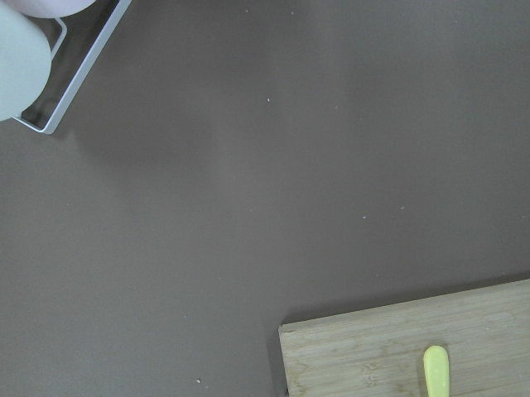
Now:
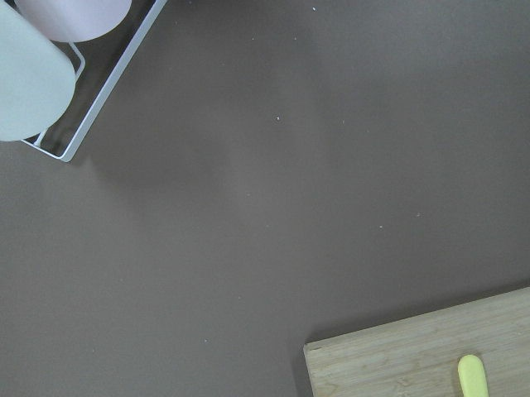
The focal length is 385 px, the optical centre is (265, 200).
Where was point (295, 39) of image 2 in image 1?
[292, 13]
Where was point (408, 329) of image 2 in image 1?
[380, 318]
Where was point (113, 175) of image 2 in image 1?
[96, 150]
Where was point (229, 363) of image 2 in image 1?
[207, 339]
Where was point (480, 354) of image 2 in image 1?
[447, 345]
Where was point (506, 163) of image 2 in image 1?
[498, 160]
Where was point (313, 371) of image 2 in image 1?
[286, 351]
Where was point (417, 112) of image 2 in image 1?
[414, 101]
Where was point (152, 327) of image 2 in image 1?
[134, 302]
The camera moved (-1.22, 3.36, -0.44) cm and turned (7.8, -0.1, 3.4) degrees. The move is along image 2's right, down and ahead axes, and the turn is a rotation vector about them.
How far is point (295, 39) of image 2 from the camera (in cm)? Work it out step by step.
Match in image 1: (292, 13)
Lens distortion: small
Corrected for the turn = (292, 13) rotated by (-7.8, 0.1, -3.4) degrees = (282, 73)
Disparity in y = 73 - 39 = 34 px
Pixels from centre = 73 - 200 = -127 px
Depth = (focal length × move down - pixels from centre × move ahead) / disparity = (385 × 3.36 - (-127) × (-0.44)) / 34 = (1293.6 - 55.88) / 34 = 1237.72 / 34 = 36.4 cm
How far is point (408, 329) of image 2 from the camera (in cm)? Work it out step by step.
Match in image 1: (380, 318)
Lens distortion: small
Corrected for the turn = (380, 318) rotated by (-7.8, 0.1, -3.4) degrees = (396, 371)
Disparity in y = 371 - 329 = 42 px
Pixels from centre = 371 - 200 = 171 px
Depth = (focal length × move down - pixels from centre × move ahead) / disparity = (385 × 3.36 - 171 × (-0.44)) / 42 = (1293.6 - (-75.24)) / 42 = 1368.84 / 42 = 32.6 cm
